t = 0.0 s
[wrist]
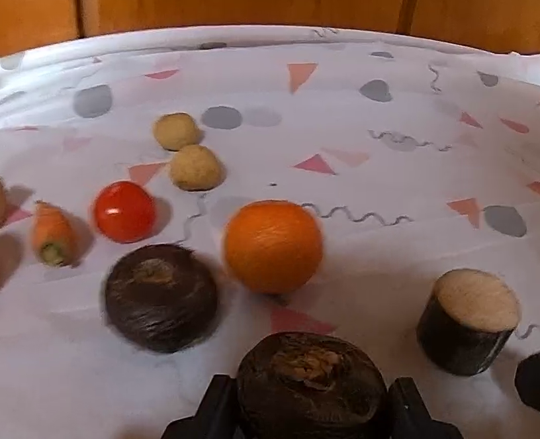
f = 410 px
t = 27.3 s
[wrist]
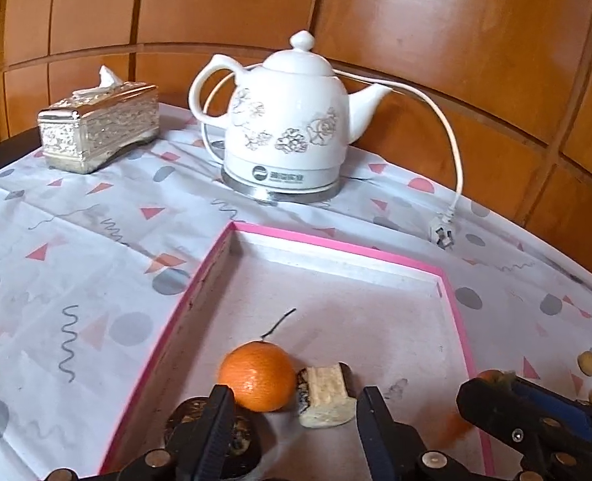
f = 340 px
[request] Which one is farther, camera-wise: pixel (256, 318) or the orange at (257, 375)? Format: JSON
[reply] {"result": "pixel (256, 318)"}
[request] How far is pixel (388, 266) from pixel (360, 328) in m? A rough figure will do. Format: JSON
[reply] {"result_m": 0.07}
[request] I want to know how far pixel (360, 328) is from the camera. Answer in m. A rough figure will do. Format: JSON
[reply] {"result_m": 0.24}
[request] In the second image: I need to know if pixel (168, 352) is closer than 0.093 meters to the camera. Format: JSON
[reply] {"result": false}
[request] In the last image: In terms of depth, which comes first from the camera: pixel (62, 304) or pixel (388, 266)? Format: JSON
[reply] {"result": "pixel (62, 304)"}
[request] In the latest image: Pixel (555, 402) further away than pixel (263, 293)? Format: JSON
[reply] {"result": false}
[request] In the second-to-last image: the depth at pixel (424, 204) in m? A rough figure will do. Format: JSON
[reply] {"result_m": 0.23}
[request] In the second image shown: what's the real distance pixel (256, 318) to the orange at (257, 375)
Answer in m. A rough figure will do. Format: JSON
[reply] {"result_m": 0.08}
